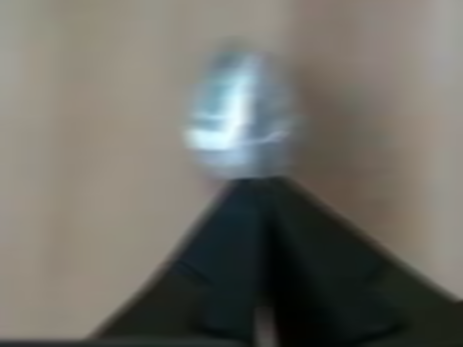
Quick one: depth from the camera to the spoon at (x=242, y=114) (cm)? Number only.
19.0

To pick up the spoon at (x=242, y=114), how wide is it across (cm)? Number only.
3.3

